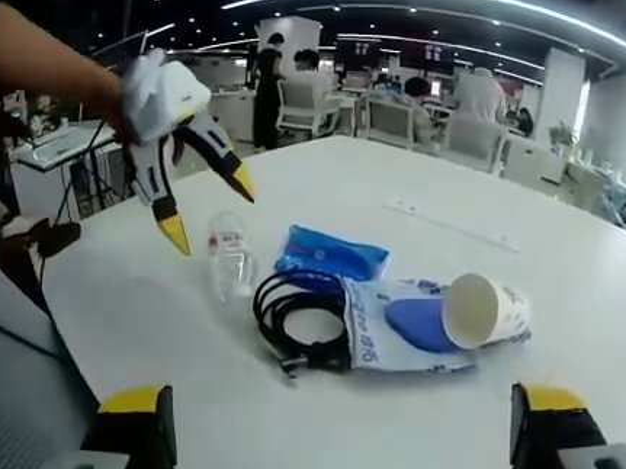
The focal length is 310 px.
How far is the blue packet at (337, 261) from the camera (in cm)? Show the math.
Real size ~ 12.8 cm
Endpoints: (283, 247), (380, 273)
Size in pixels = sqrt((380 - 283)**2 + (273 - 247)**2) = 100 px
Distance from the camera = focal length * real size / size in pixels = 310 * 12.8 / 100 = 39.7 cm
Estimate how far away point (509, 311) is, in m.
0.254
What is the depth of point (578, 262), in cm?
50.0
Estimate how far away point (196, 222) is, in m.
0.483
